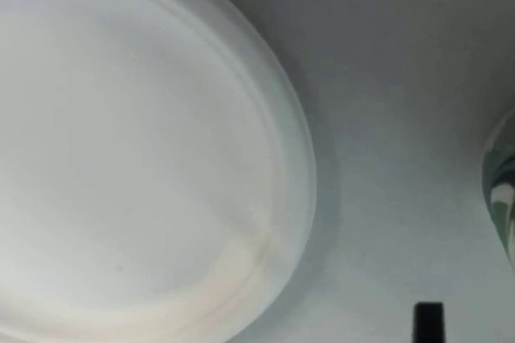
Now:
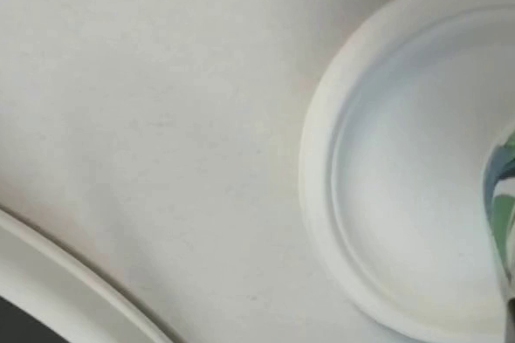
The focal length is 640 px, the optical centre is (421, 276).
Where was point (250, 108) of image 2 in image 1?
out of view
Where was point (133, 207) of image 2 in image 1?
out of view
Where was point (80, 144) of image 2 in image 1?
out of view
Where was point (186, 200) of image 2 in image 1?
out of view
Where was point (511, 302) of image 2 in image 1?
moved
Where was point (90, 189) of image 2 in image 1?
out of view
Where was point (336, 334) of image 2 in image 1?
out of view
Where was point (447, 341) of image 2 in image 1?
out of view
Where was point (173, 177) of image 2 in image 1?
out of view
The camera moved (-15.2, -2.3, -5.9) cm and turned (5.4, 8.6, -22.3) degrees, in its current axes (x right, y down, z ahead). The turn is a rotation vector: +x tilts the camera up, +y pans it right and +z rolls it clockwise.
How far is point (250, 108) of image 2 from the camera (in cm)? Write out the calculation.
Same point in image 1: out of view, so can't triangulate
Depth ≈ 23.4 cm
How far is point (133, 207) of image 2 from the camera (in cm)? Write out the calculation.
Same point in image 1: out of view, so can't triangulate
Depth ≈ 24.6 cm
